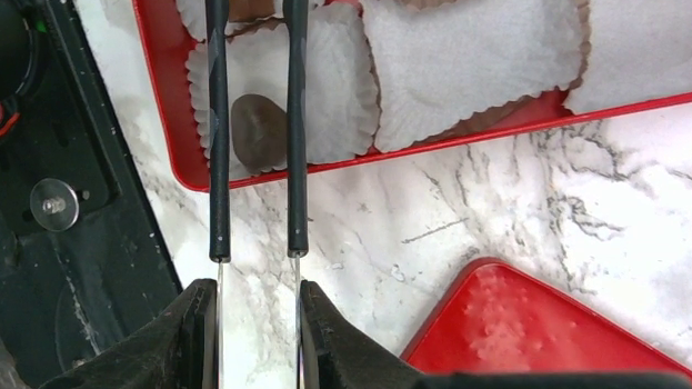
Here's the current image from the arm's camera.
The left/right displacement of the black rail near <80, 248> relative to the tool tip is 107 mm to the left.
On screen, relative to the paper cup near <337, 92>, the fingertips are lower.
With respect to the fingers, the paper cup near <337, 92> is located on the right.
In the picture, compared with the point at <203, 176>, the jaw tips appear lower.
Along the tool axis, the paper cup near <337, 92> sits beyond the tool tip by 113 mm.
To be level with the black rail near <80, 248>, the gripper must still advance 88 mm.
